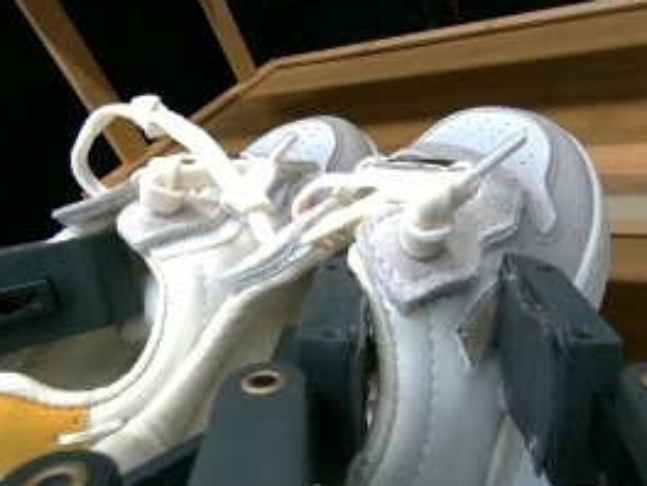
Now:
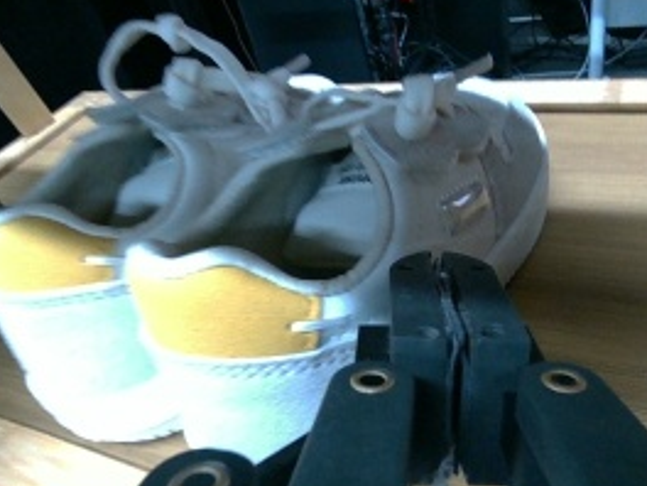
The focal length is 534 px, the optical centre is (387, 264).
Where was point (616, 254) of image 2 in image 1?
out of view
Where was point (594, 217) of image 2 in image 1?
out of view
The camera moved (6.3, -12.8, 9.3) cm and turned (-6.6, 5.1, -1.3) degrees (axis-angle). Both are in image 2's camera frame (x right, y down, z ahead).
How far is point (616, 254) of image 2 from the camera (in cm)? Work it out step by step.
Match in image 1: out of view, so can't triangulate
Depth by eye ~ 16.4 cm
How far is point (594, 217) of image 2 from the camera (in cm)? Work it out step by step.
Match in image 1: out of view, so can't triangulate
Depth by eye ~ 17.8 cm
